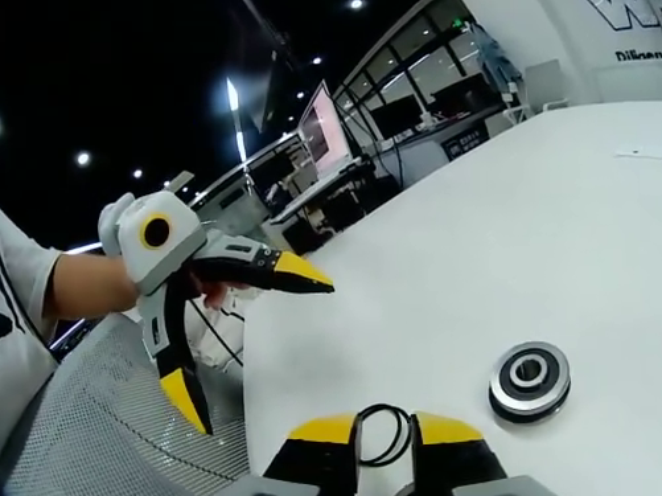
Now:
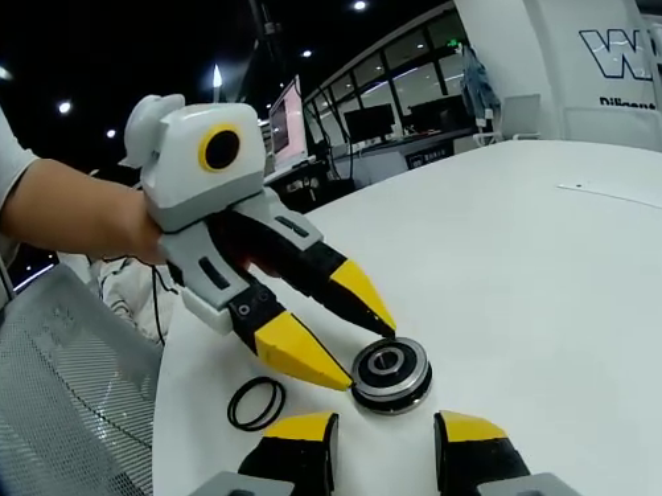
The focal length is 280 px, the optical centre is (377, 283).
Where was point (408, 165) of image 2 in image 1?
[447, 154]
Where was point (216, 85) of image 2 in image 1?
[233, 108]
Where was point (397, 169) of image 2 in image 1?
[436, 161]
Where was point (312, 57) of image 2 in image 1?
[323, 63]
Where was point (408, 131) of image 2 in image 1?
[438, 118]
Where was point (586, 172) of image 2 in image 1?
[634, 135]
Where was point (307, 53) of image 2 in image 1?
[317, 60]
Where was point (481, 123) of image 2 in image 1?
[508, 98]
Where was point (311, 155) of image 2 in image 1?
[356, 157]
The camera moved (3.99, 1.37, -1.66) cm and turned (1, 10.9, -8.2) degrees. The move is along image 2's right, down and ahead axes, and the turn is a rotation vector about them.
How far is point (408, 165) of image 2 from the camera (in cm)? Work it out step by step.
Match in image 1: (447, 154)
Lens distortion: too large to triangulate
Estimated depth ≈ 197.8 cm
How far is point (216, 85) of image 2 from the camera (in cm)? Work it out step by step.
Match in image 1: (233, 108)
Lens distortion: too large to triangulate
Estimated depth ≈ 241.5 cm
